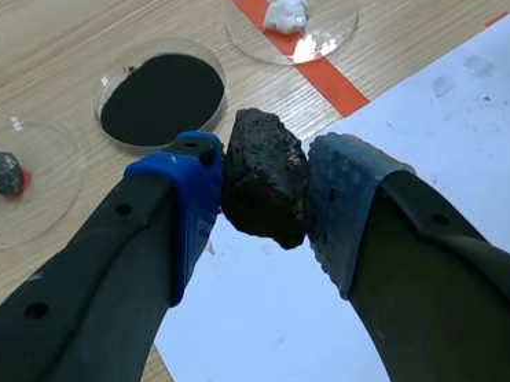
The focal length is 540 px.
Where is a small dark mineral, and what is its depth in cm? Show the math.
Position in the image: (264, 191)
Opposite edges: (223, 178), (308, 178)
Span in pixels = 308 − 223 = 85 px
Physical span ≈ 2.0 cm
Distance from the camera = focal length × physical span ÷ span in pixels = 540 × 2.0 ÷ 85 = 12.7 cm
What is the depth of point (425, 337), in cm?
9.4
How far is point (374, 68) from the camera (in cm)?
33.5
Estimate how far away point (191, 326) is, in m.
0.268
